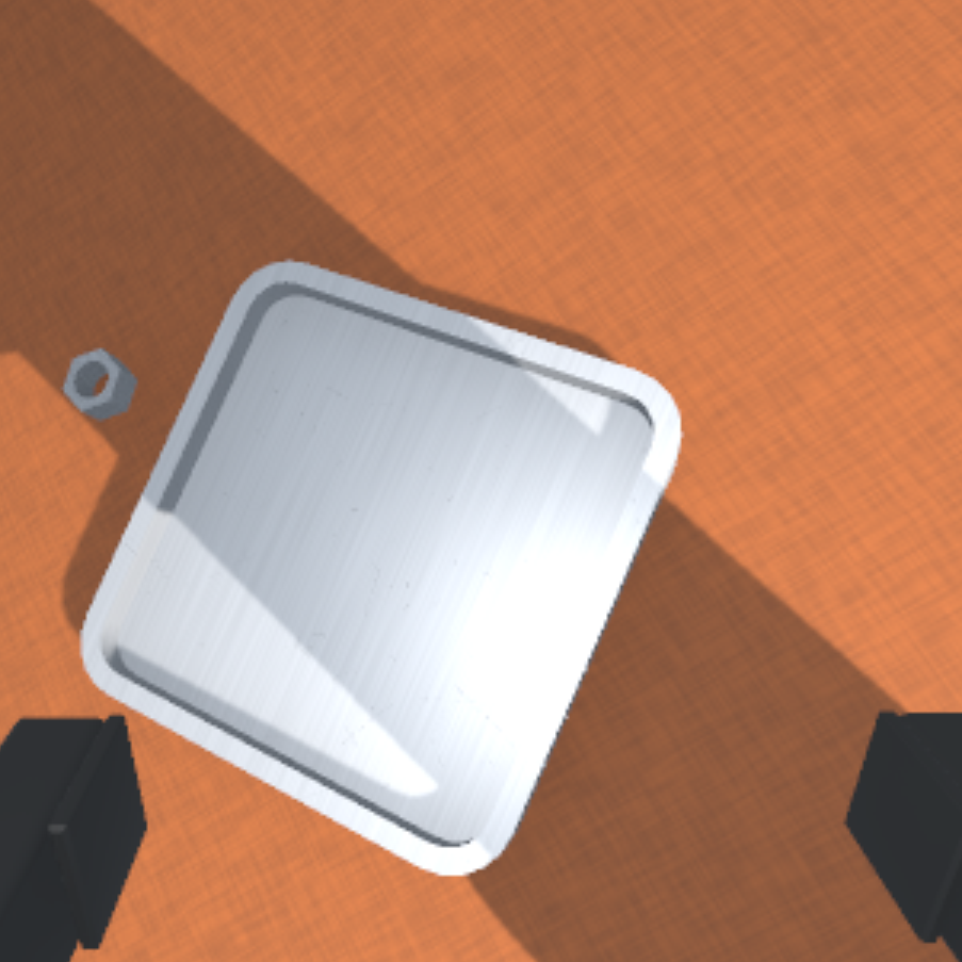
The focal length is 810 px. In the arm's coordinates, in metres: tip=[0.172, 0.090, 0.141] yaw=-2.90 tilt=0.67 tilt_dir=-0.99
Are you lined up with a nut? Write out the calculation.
Nut: pixel (87, 385)
Going straight down, the gripper lands at: (566, 733)
Gap right in the picture ≈ -0.131 m
Gap up in the picture ≈ 0.097 m
Picture right, in the arm's axes = (cos(yaw), sin(yaw)) = (cos(-2.90), sin(-2.90)) = (-0.971, -0.239)
Picture up, in the arm's axes = (-sin(yaw), cos(yaw)) = (0.239, -0.971)
Move = gap right × picture right + gap up × picture up = -0.131 × (-0.971, -0.239) + 0.097 × (0.239, -0.971) = (0.150, -0.063) m
Goal = tip + move = (0.172, 0.090) + (0.150, -0.063) = (0.322, 0.027) m
Length of the move = √(0.150² + (-0.063)²) = 0.163 m
Lined up (within 0.02 m)? 0.163 ≥ 0.02, so no
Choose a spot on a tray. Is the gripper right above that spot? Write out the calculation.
Tray: pixel (381, 557)
Going straight down, the gripper lands at: (566, 733)
Gap right in the picture ≈ -0.043 m
Gap up in the picture ≈ 0.043 m
Picture right, in the arm's axes = (cos(yaw), sin(yaw)) = (cos(-2.90), sin(-2.90)) = (-0.971, -0.239)
Picture up, in the arm's axes = (-sin(yaw), cos(yaw)) = (0.239, -0.971)
Move = gap right × picture right + gap up × picture up = -0.043 × (-0.971, -0.239) + 0.043 × (0.239, -0.971) = (0.052, -0.031) m
Goal = tip + move = (0.172, 0.090) + (0.052, -0.031) = (0.224, 0.059) m
Length of the move = √(0.052² + (-0.031)²) = 0.061 m
Lined up (within 0.02 m)? 0.061 ≥ 0.02, so no
